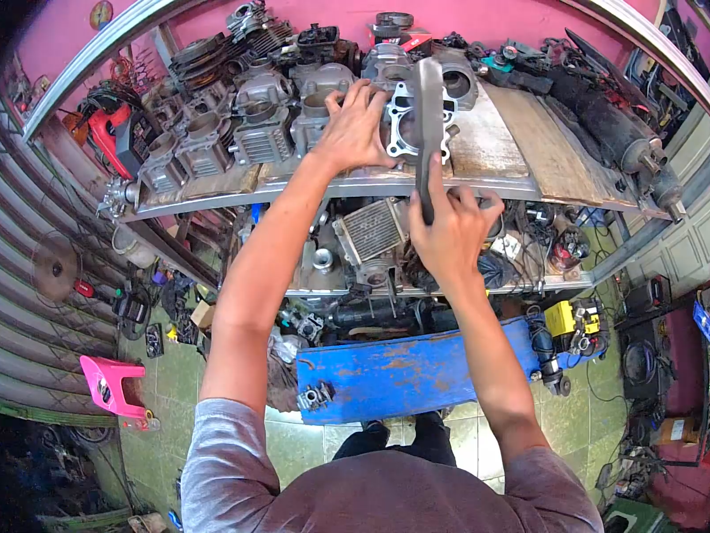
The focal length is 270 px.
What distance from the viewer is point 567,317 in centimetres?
71.8

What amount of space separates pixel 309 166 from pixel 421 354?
29.02 inches

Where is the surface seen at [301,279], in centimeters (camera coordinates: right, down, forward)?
(-19.6, 4.6, 98.2)

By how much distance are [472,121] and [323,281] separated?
0.722m

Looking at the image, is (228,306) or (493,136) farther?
(493,136)

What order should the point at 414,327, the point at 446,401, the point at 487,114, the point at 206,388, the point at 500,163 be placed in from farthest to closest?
the point at 414,327, the point at 446,401, the point at 487,114, the point at 500,163, the point at 206,388

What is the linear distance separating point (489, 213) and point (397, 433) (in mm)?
1230

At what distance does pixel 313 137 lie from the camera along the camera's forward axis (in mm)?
423

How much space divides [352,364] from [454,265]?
2.221 feet

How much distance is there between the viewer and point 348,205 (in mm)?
1031

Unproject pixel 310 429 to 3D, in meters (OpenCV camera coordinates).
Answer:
(-0.234, 0.798, 1.165)

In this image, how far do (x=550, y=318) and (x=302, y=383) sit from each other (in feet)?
3.077

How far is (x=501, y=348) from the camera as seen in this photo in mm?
300

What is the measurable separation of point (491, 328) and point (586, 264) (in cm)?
176.0

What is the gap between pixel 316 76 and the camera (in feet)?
1.580

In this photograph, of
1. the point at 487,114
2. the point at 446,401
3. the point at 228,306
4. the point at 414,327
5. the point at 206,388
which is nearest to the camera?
the point at 206,388

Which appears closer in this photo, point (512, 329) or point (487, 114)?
point (487, 114)

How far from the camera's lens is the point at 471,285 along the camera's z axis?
0.309 meters

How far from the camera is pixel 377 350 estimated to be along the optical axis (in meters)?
0.897

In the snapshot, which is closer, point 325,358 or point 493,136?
point 493,136

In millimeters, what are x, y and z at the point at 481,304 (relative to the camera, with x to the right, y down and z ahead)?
(154, 46, 309)

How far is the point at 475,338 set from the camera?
0.310 meters

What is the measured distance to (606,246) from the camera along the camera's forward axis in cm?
136.8
